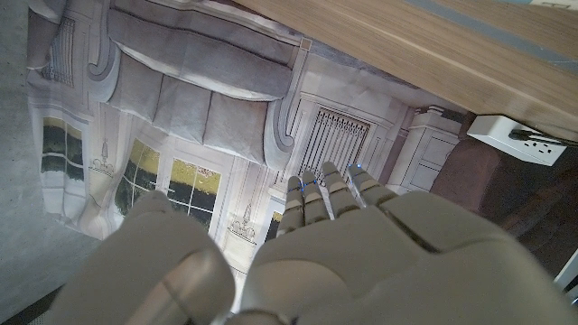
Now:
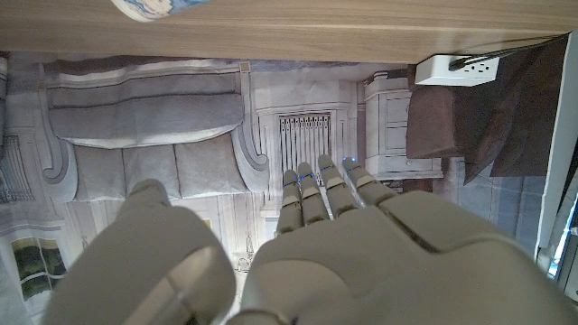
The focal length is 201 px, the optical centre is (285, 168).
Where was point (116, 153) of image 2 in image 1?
[158, 76]
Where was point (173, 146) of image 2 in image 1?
[211, 93]
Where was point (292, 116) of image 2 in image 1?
[332, 113]
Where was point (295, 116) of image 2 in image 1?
[335, 114]
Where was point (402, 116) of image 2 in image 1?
[439, 159]
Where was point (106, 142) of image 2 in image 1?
[151, 61]
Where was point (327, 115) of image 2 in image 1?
[366, 126]
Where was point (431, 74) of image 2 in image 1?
[488, 132]
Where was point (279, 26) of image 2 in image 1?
[360, 22]
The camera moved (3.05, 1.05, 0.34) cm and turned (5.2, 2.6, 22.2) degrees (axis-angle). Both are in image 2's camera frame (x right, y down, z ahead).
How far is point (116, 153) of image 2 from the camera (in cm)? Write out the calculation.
Match in image 1: (158, 76)
Lens distortion: small, but non-square pixels can throw off triangulation
Depth by eye ≈ 59.1 cm
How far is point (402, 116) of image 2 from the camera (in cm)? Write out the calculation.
Match in image 1: (439, 159)
Lens distortion: small
With the camera's turn undone = (439, 159) rotated by (-5.2, -2.6, -22.2) degrees = (413, 123)
Parallax in x = 413 - 402 = 11 px
Pixels from centre = 413 - 285 = 128 px
Depth = (focal length * move right - pixels from centre * move ahead) / parallax = (201 * 3.05 - 128 * 0.34) / 11 = (613.05 - 43.52) / 11 = 569.53 / 11 = 51.8 cm
